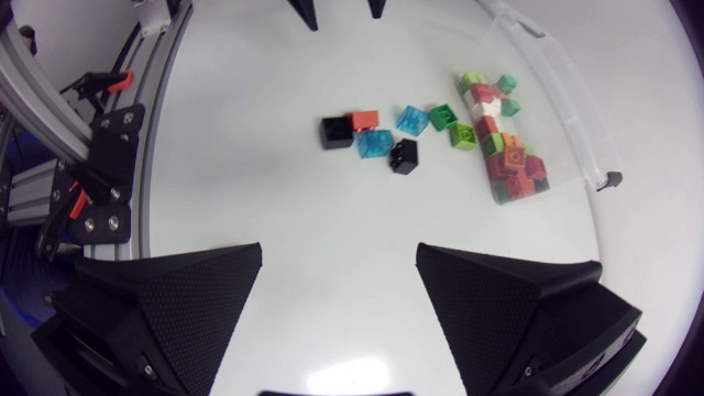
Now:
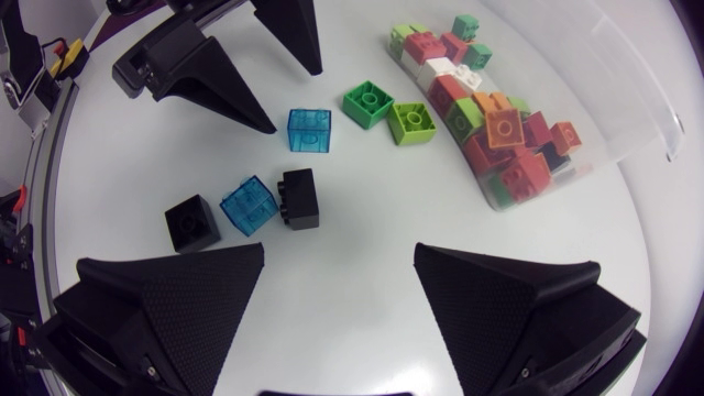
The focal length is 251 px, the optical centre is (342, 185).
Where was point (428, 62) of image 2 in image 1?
[482, 104]
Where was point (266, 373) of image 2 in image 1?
[356, 257]
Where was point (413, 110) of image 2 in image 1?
[466, 129]
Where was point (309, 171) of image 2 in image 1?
[415, 142]
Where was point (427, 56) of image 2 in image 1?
[482, 100]
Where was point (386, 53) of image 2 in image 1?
[454, 86]
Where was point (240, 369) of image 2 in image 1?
[338, 251]
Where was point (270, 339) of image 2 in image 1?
[365, 233]
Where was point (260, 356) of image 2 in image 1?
[355, 244]
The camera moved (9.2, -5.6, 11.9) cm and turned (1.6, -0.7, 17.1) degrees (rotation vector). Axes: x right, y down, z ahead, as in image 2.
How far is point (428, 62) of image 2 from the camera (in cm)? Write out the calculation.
Same point in image 1: (482, 104)
Lens distortion: too large to triangulate
Depth ≈ 21.3 cm
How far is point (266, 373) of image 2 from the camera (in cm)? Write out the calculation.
Same point in image 1: (356, 257)
Lens distortion: too large to triangulate
Depth ≈ 13.0 cm
